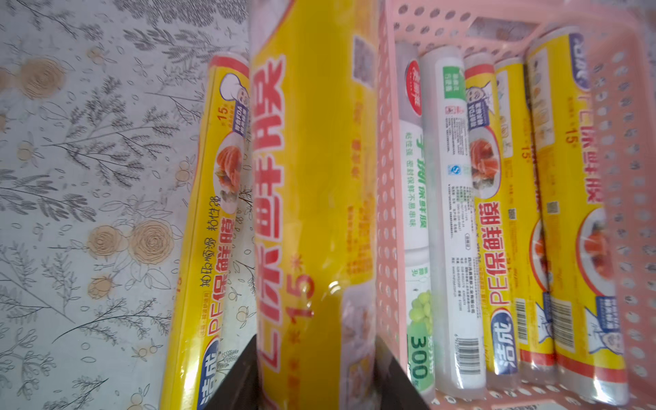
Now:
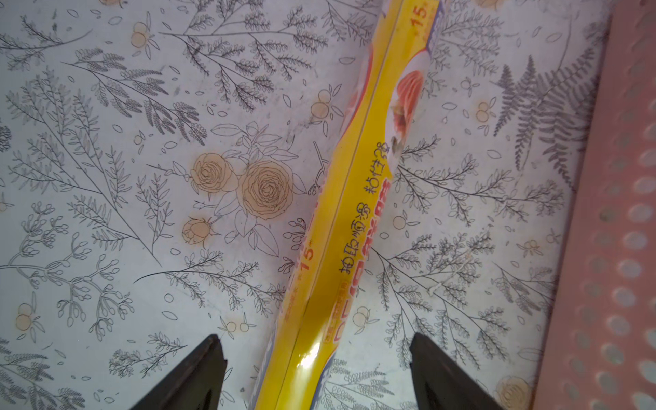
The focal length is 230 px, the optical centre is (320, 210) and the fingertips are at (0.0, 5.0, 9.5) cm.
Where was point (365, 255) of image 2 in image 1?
[220, 270]
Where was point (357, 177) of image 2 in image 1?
[201, 222]
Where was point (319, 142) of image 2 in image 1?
[187, 198]
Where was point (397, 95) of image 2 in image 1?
[218, 164]
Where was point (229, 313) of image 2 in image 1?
[139, 342]
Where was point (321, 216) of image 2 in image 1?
[184, 253]
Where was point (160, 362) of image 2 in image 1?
[86, 400]
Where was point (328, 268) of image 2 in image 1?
[192, 286]
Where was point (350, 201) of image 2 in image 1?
[199, 239]
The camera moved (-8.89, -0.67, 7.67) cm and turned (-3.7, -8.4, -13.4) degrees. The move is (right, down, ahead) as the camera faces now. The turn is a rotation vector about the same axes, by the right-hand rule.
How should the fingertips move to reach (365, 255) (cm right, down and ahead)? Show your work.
In image 1: (220, 270)
Lens distortion: small
Without the rotation = (220, 270) rotated by (3.7, 8.4, 13.4) degrees = (250, 232)
Shift in x = 250 - 365 = -115 px
Pixels from centre = 250 - 320 = -70 px
Depth = (focal length · move right - pixels from centre · move ahead) / shift = (230 · (-8.89) - (-70) · 7.67) / (-115) = (-2044.7 - (-536.9)) / (-115) = -1507.8 / (-115) = 13.1 cm
Right of the camera ≈ 2.5 cm
Down from the camera ≈ 2.3 cm
Offset = (right, down, depth) - fingertips = (2.5, 2.3, 13.1) - (0.0, 5.0, 9.5) = (2.5, -2.7, 3.6) cm
Between the fingers? no
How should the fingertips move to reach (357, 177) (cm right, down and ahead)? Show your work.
In image 1: (201, 222)
Lens distortion: small
Without the rotation = (201, 222) rotated by (3.7, 8.4, 13.4) degrees = (243, 184)
Shift in x = 243 - 357 = -114 px
Pixels from centre = 243 - 320 = -77 px
Depth = (focal length · move right - pixels from centre · move ahead) / shift = (230 · (-8.89) - (-77) · 7.67) / (-114) = (-2044.7 - (-590.59)) / (-114) = -1454.11 / (-114) = 12.8 cm
Right of the camera = (x - centre x) · depth / focal length = (357 - 320) · 12.8 / 230 = 2.1 cm
Down from the camera = (y - centre y) · depth / focal length = (177 - 210) · 12.8 / 230 = -1.8 cm
Offset = (right, down, depth) - fingertips = (2.1, -1.8, 12.8) - (0.0, 5.0, 9.5) = (2.1, -6.8, 3.3) cm
Between the fingers? no
